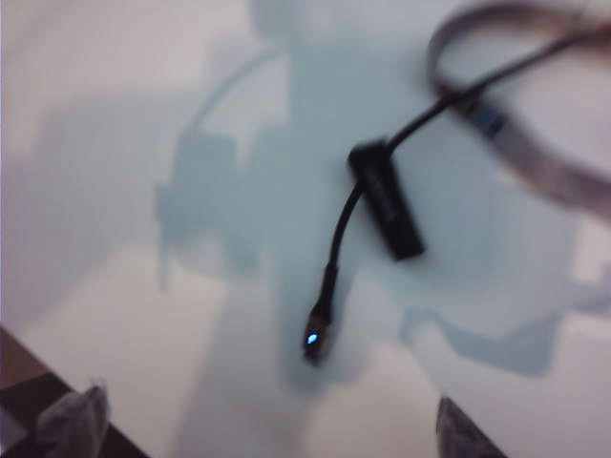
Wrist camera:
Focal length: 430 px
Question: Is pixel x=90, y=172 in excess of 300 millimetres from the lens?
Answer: No

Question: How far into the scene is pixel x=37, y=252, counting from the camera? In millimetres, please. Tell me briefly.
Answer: Somewhere near 266 millimetres.

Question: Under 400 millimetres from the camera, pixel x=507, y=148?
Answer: Yes

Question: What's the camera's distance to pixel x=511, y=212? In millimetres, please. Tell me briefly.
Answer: That's 162 millimetres.

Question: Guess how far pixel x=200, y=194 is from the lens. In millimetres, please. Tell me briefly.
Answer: Pixel x=200, y=194 sits about 215 millimetres away.

